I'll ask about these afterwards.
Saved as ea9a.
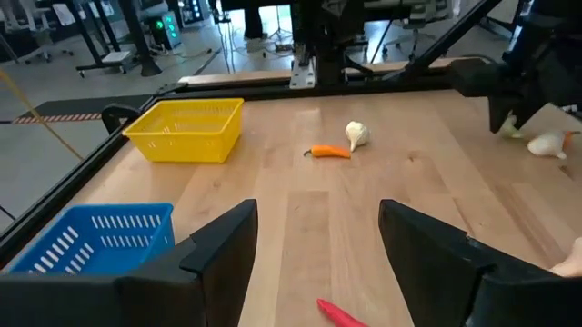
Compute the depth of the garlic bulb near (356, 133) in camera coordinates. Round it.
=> approx. 0.42 m
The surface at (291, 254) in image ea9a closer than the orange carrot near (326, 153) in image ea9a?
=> yes
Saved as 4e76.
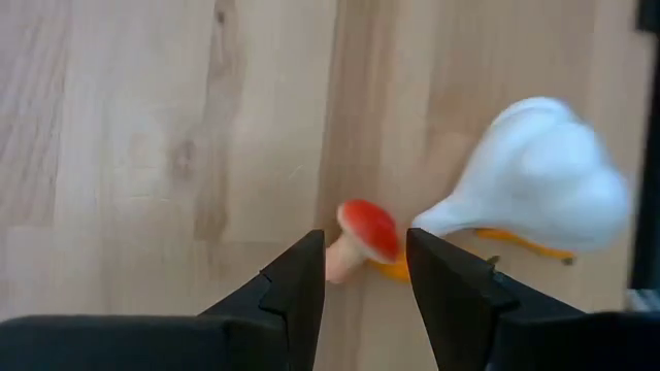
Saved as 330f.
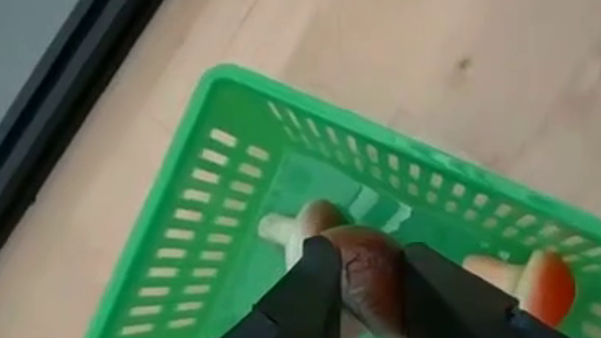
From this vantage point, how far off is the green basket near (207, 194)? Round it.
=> approx. 0.18 m
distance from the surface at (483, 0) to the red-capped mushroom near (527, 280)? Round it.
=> approx. 0.11 m
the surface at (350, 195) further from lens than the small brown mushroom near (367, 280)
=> yes
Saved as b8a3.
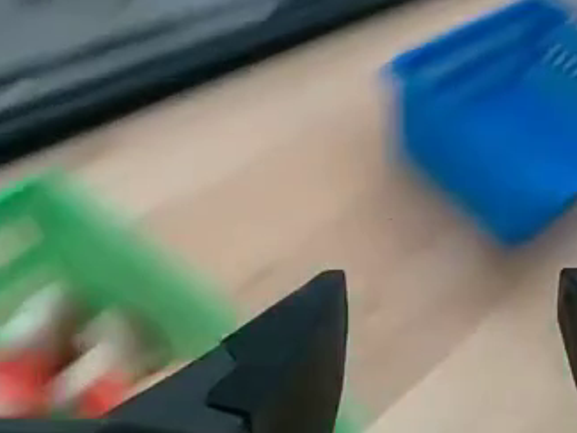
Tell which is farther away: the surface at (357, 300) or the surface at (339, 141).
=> the surface at (339, 141)
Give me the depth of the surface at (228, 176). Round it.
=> approx. 0.31 m
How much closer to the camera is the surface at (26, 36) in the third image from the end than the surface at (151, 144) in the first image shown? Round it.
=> 0.31 m
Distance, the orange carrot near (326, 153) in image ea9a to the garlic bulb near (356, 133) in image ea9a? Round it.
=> approx. 0.05 m
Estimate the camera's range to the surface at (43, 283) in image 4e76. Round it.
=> approx. 0.12 m
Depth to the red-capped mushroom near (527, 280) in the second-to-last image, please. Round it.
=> approx. 0.17 m
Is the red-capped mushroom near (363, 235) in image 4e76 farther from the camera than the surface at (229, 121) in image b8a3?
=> no
